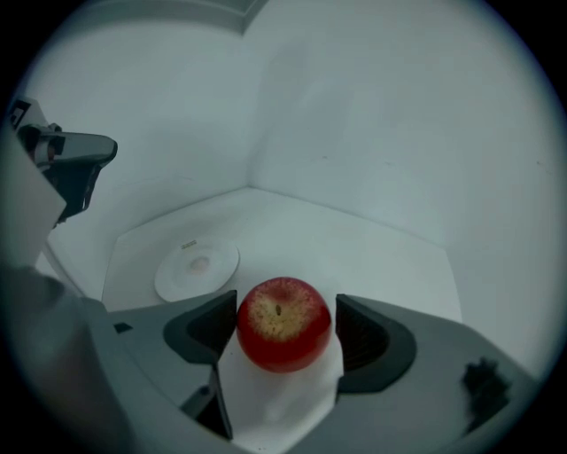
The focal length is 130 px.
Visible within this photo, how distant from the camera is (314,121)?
1.101ft

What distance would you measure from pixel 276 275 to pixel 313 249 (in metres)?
0.09

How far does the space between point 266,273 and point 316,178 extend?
0.34 m

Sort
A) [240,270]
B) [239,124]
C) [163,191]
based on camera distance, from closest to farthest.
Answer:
[240,270], [163,191], [239,124]

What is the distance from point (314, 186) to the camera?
16.93 inches

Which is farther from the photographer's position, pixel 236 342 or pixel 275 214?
pixel 275 214

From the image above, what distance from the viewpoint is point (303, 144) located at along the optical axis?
392 mm

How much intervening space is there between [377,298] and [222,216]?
0.40 meters

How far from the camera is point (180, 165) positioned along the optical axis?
1.347ft

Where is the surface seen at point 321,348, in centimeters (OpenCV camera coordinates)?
(2.3, 7.7, 6.5)

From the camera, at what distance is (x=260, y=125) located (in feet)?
1.54

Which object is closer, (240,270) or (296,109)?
(240,270)

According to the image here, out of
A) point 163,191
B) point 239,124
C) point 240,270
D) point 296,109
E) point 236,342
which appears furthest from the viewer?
point 239,124

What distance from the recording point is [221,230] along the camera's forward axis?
1.024 ft

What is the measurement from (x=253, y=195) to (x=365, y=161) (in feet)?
1.35

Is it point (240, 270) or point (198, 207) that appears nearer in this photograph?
point (240, 270)

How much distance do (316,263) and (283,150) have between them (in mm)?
416

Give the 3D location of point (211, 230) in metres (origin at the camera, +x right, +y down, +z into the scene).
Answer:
(-0.183, 0.013, 0.309)

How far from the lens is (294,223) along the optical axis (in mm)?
328

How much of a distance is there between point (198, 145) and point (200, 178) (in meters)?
0.13

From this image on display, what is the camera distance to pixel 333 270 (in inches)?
7.96

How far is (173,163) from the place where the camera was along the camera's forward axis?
0.39 m

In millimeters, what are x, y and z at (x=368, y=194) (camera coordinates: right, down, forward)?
(226, -85, 324)
